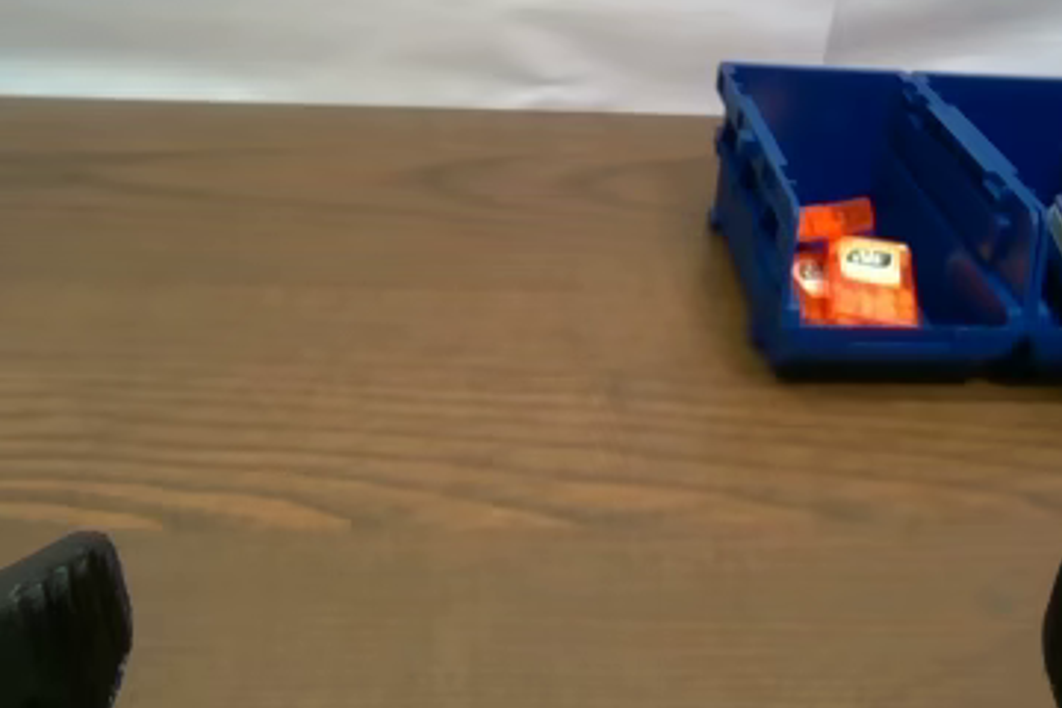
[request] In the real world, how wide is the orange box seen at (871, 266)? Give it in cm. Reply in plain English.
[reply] I'd say 3.5 centimetres.
